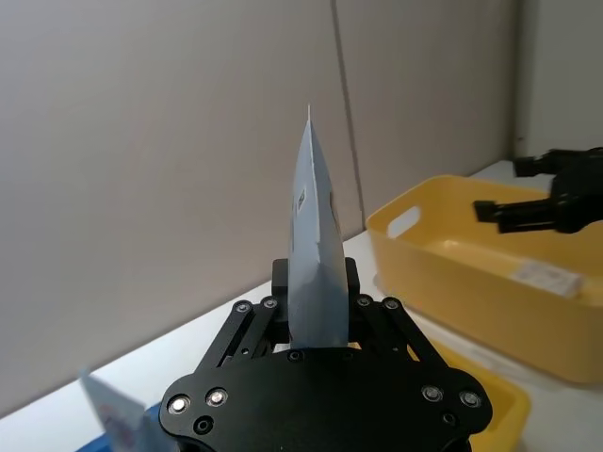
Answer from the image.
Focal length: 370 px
Taking depth into account, pixel <399, 350> and pixel <199, 132> are 44.5 centimetres apart.
The estimated depth of pixel <58, 103> from the camera is 39.5 centimetres.
A straight line from pixel <131, 374> to pixel <457, 131> would be 79.0 centimetres long.
The distance from the camera to pixel <399, 350> is 13.0 centimetres.
